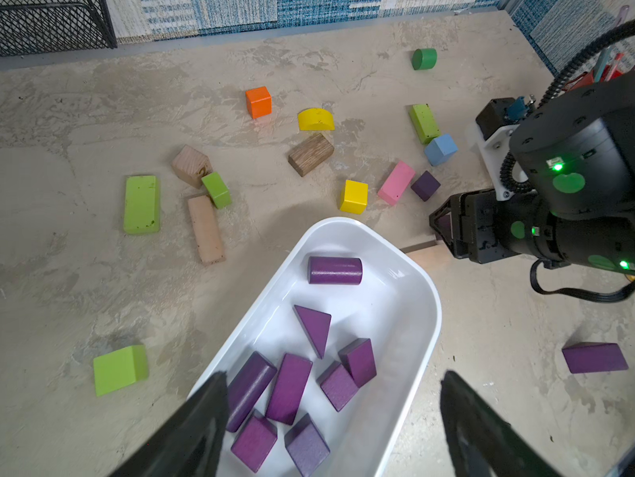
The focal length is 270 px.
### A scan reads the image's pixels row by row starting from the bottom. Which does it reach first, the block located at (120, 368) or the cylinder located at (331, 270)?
the block

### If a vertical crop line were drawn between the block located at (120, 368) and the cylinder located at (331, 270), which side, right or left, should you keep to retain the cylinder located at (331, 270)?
right

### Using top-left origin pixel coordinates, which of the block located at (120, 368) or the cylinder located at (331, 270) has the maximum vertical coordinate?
the block

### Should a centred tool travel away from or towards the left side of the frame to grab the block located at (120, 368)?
towards

